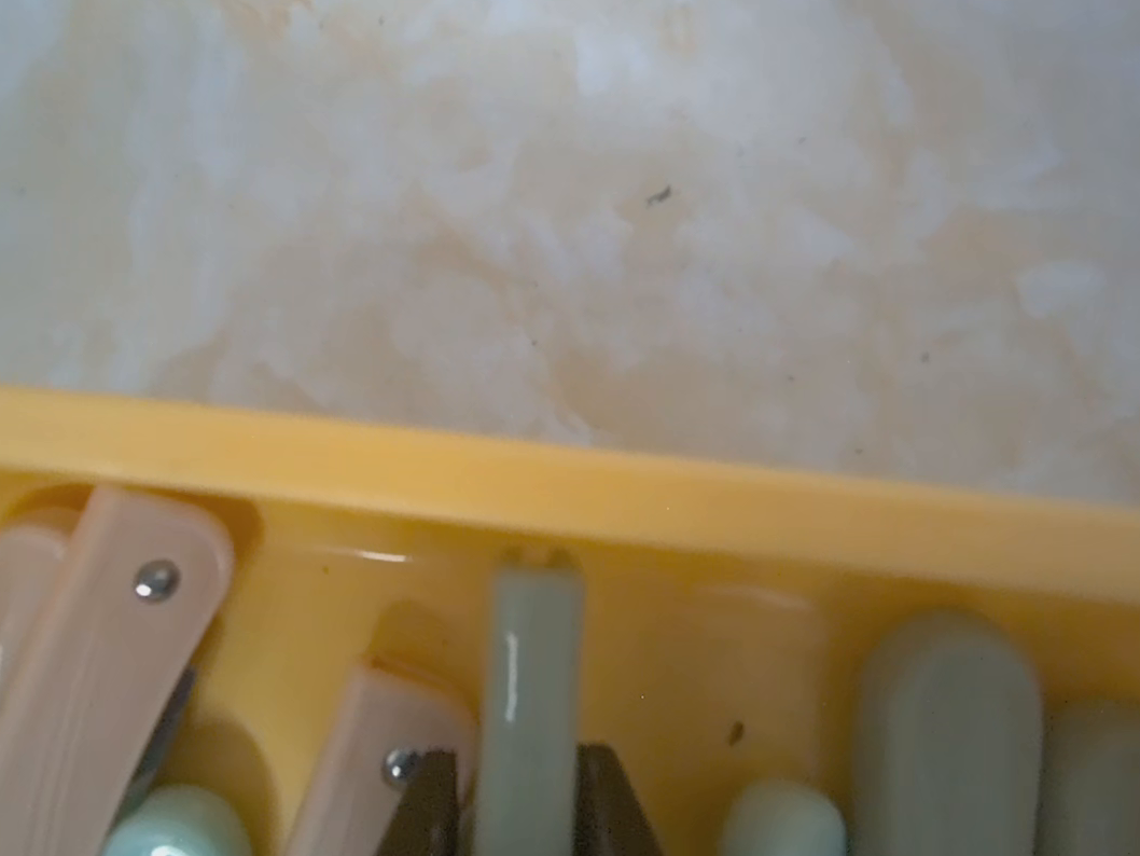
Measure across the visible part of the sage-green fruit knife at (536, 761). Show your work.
Actual size ≈ 1.0 cm
Edge pixels: (479, 760), (575, 763)
Apparent size = √((575 − 479)² + (763 − 760)²) = 96 px
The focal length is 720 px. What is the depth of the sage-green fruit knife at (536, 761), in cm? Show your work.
Depth = focal length × actual size / apparent size = 720 × 1.0 / 96 = 7.5 cm
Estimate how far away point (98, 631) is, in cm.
9.2
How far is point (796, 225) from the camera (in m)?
0.115
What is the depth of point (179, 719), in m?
0.098
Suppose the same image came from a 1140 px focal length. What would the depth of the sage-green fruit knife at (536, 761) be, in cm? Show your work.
Depth = focal length × actual size / apparent size = 1140 × 1.0 / 96 = 11.9 cm
